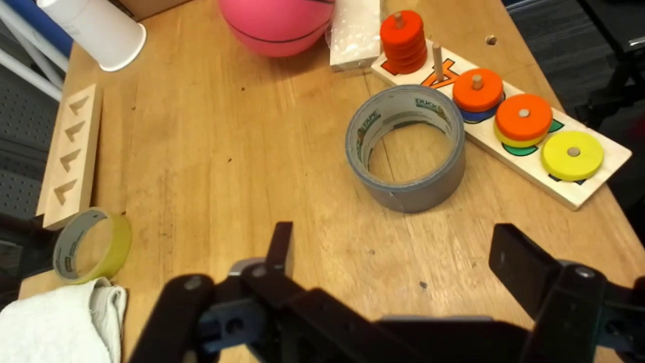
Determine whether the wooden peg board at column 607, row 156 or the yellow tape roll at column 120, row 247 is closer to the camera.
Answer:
wooden peg board
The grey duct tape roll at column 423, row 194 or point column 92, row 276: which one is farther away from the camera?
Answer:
point column 92, row 276
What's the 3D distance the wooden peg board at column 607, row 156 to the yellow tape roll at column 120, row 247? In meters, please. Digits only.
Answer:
0.440
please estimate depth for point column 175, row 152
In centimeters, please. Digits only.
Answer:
43.4
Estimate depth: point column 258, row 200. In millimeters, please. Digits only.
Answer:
364
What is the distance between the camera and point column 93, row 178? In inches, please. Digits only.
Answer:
18.5
